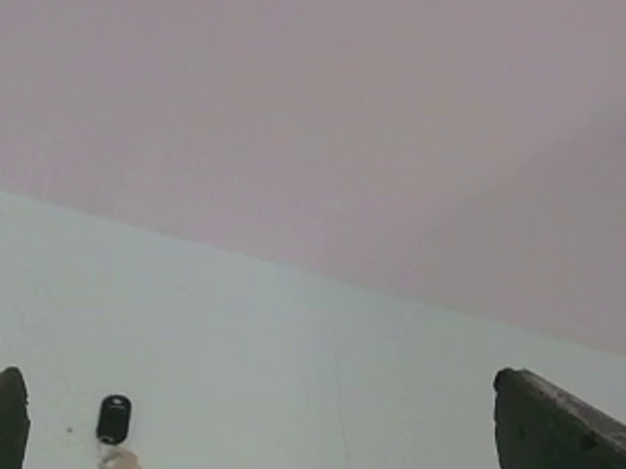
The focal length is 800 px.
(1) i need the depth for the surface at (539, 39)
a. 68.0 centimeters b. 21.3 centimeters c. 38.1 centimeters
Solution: a
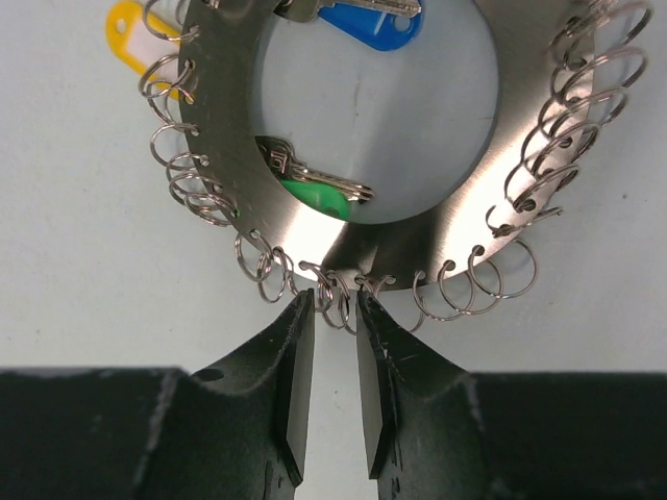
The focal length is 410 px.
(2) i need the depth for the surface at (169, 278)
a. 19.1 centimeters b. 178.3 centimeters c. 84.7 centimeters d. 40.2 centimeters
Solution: a
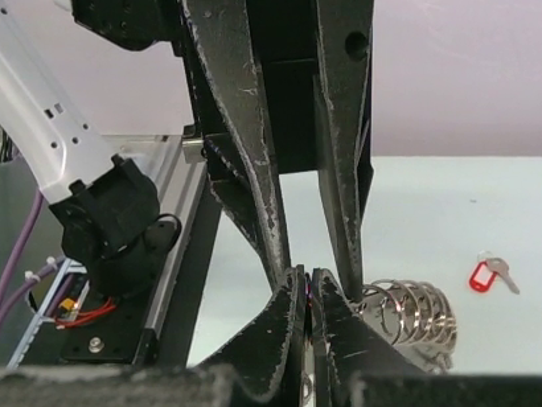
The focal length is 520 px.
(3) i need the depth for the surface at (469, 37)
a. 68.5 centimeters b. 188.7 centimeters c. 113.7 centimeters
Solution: a
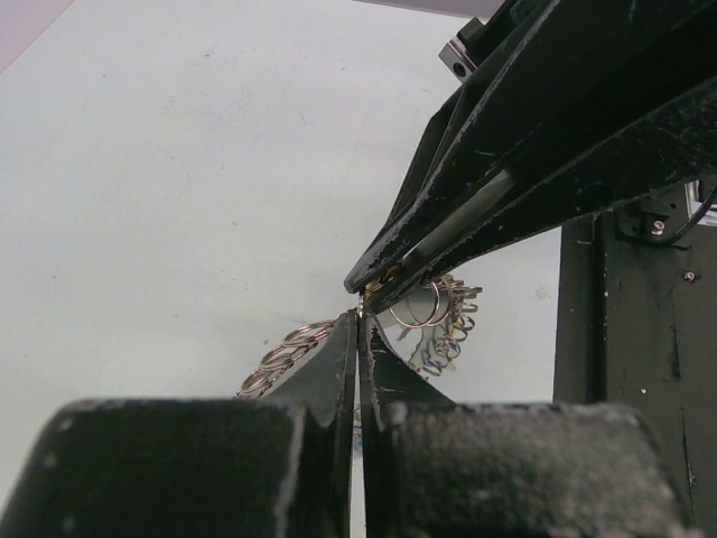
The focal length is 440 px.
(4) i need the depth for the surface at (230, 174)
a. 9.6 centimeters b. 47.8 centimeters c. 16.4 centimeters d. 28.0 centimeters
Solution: b
